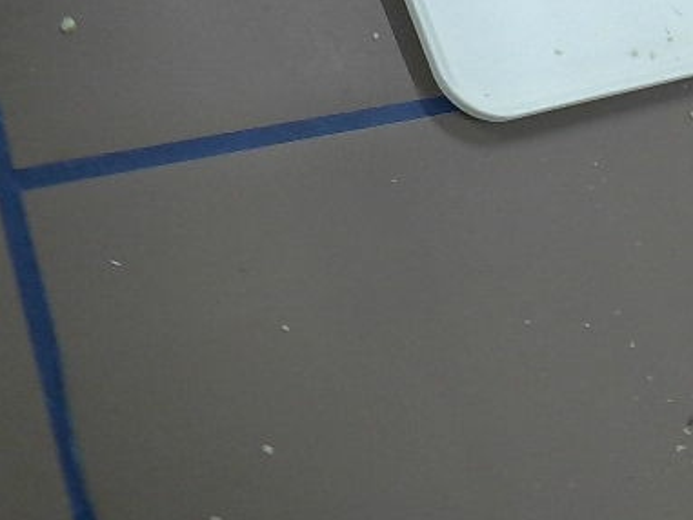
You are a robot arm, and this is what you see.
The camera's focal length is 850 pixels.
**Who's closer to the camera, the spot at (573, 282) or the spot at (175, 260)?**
The spot at (175, 260) is nearer.

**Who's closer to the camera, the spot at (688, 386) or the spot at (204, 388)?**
The spot at (204, 388) is nearer.

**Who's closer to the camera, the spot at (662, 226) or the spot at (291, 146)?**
The spot at (291, 146) is nearer.

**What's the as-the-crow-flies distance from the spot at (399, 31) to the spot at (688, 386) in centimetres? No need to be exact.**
Around 24cm, point to point.

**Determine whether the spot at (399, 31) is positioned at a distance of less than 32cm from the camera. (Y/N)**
N.

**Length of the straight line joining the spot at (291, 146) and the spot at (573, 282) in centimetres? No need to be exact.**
16cm or so.

